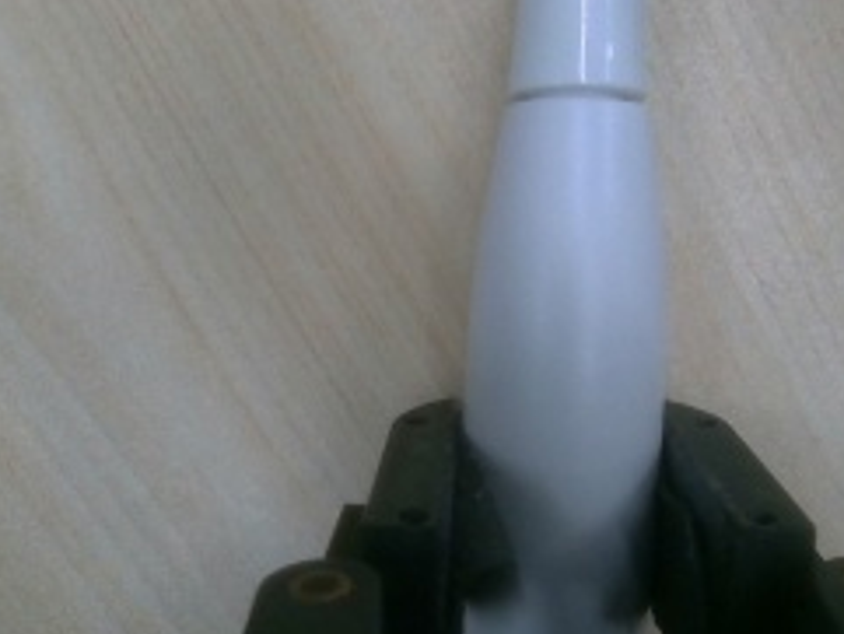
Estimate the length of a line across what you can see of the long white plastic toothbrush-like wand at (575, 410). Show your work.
Real span ≈ 2.2 cm
Opposite edges: (466, 408), (659, 412)
Span in pixels = √((659 − 466)² + (412 − 408)²) = 193 px
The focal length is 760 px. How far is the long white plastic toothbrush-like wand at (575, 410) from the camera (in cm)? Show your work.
Depth = focal length × real span ÷ span in pixels = 760 × 2.2 ÷ 193 = 8.7 cm
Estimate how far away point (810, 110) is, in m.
0.100
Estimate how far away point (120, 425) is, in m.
0.113
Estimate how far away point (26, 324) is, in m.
0.110
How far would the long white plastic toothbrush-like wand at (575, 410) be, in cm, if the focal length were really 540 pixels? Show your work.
Depth = focal length × real span ÷ span in pixels = 540 × 2.2 ÷ 193 = 6.2 cm
